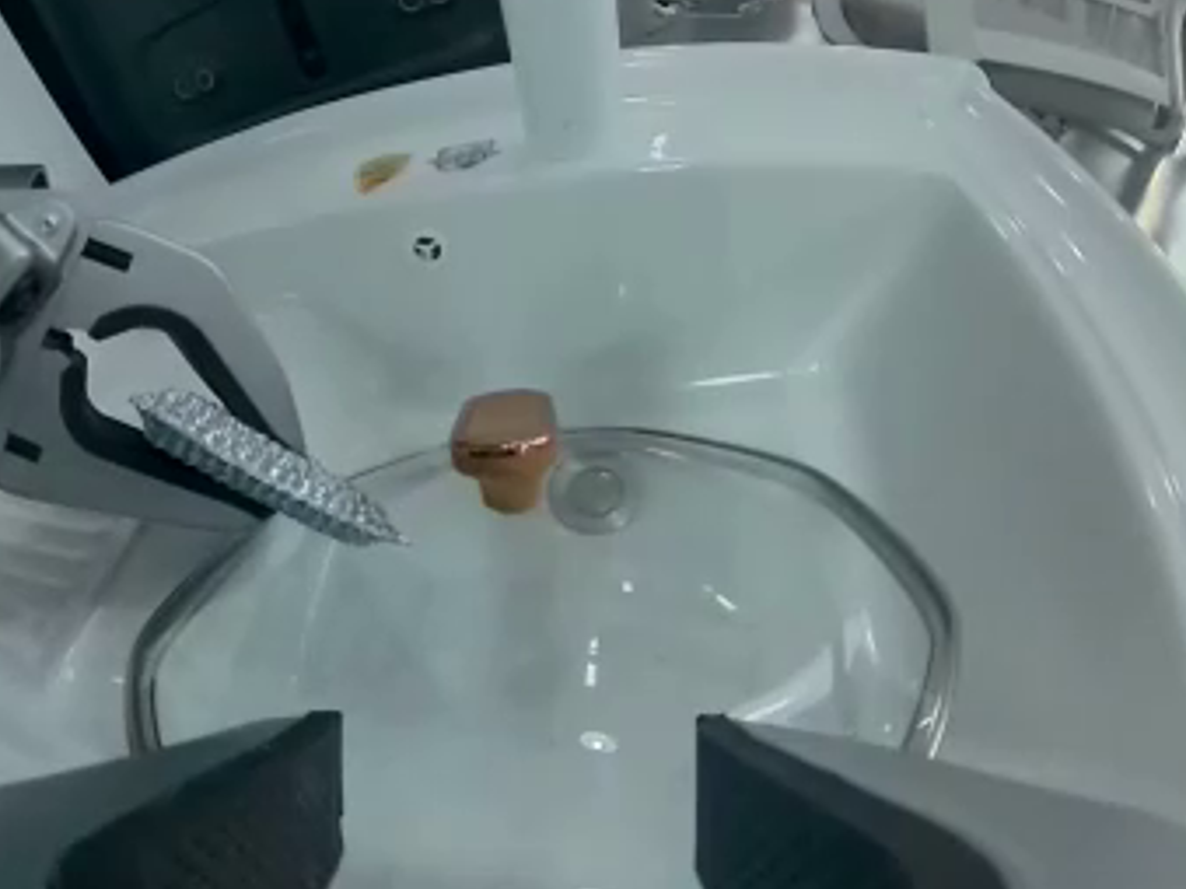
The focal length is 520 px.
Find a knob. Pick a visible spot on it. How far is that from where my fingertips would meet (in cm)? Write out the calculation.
Where the fingertips would meet: pixel (489, 707), depth ~ 10.7 cm
Knob: pixel (509, 442), depth ~ 16.3 cm
Forward = object depth - fingertip depth = 16.3 - 10.7 = 5.6 cm
Right of the fingertips ~ 0.3 cm
Down from the fingertips ~ -5.9 cm
Straight-line distance = sqrt(forward**2 + right**2 + down**2) = sqrt(5.6**2 + 0.3**2 + (-5.9)**2) = 8.1 cm
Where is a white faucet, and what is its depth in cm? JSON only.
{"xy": [561, 33], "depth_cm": 20.7}
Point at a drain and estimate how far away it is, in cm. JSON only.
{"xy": [593, 498], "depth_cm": 33.1}
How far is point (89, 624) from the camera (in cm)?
18.7
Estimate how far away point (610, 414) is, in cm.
34.8
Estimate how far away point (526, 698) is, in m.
0.266
